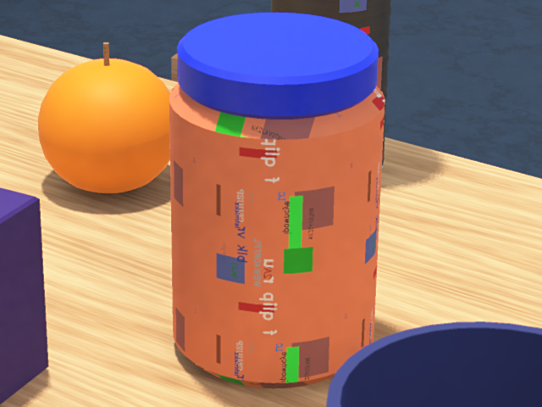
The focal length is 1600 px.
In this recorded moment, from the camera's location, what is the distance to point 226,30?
1.830 feet

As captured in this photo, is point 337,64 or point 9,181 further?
point 9,181

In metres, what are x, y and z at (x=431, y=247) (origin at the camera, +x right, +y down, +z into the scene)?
(0.067, 0.018, 0.671)

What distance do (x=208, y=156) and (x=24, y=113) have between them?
288 mm

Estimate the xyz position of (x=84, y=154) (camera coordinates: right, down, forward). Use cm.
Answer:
(-8.0, -2.1, 68.4)

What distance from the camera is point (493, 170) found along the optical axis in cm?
74.4

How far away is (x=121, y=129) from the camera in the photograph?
681mm

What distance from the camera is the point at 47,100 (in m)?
0.697

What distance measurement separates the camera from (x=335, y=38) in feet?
1.808

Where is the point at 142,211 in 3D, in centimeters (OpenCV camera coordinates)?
(-5.6, 0.4, 69.9)

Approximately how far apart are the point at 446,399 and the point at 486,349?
1.6cm

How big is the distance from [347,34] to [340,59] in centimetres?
2.6

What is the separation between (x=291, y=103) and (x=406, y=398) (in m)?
0.157

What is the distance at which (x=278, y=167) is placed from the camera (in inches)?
20.68

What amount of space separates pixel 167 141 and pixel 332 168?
0.180 m

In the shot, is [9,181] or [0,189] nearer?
[0,189]

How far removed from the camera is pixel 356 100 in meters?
0.532

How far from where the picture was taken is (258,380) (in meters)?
0.561

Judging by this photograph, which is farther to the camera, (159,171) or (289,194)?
(159,171)

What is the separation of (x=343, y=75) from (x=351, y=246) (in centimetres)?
6.3

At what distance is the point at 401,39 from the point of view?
3.688 meters
